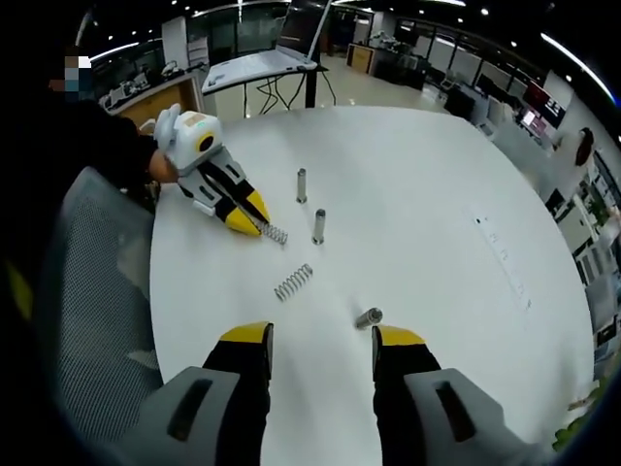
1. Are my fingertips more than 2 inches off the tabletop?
yes
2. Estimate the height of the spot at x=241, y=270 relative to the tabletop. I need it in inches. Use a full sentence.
Relative to the tabletop, the height of the spot at x=241, y=270 is 0.0 inches.
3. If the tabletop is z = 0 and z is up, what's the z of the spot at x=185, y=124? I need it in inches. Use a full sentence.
Measured up from the tabletop, the spot at x=185, y=124 is at 6.1 inches.
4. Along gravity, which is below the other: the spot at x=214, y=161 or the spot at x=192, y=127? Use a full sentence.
Of the spot at x=214, y=161 and the spot at x=192, y=127, the spot at x=214, y=161 is lower.
